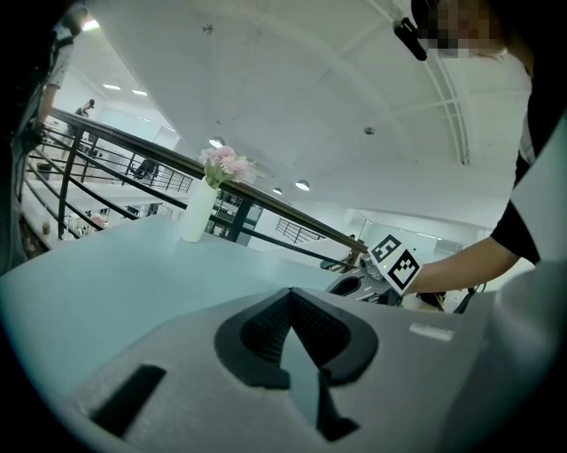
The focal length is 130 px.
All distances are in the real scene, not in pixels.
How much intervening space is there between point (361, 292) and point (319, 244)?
263.1 cm

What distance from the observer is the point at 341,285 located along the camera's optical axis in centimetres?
26.4

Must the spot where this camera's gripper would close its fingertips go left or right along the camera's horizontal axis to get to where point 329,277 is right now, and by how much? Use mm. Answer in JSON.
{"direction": "right", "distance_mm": 209}

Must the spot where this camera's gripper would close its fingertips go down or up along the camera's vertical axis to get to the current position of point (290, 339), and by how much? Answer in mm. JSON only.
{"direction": "down", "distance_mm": 142}

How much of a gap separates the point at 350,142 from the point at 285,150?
236.0cm

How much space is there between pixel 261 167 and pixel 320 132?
3802 mm

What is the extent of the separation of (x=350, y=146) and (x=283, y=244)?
370.0 centimetres

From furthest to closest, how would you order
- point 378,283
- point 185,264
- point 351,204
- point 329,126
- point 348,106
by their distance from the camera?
point 351,204, point 329,126, point 348,106, point 185,264, point 378,283

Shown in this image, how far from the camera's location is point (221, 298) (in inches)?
8.35

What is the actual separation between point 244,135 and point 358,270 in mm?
5475

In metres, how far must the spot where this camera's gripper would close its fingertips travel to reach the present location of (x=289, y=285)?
0.32

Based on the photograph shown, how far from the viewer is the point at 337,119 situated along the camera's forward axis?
253.6cm

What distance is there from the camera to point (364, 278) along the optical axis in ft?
0.76

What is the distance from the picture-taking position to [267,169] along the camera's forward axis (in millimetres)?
6368

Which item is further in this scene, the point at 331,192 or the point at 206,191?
the point at 331,192

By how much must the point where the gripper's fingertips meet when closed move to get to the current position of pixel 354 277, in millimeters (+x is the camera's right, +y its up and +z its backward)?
(131, -59, -144)

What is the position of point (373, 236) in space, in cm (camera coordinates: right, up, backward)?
(338.1, -50.4, -480.4)

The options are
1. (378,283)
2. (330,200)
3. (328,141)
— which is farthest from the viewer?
(330,200)

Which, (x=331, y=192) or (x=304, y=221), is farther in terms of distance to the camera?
(x=331, y=192)

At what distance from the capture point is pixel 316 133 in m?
3.24

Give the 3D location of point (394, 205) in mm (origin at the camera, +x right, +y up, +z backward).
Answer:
(2532, 441, -2689)

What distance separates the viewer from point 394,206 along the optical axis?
105.67 inches

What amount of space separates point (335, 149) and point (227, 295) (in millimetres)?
4369

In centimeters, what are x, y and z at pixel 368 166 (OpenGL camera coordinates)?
(248.2, 177.8, -358.5)

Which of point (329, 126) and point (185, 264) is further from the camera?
point (329, 126)

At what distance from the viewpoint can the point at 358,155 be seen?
3.39 meters

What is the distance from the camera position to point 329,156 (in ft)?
13.06
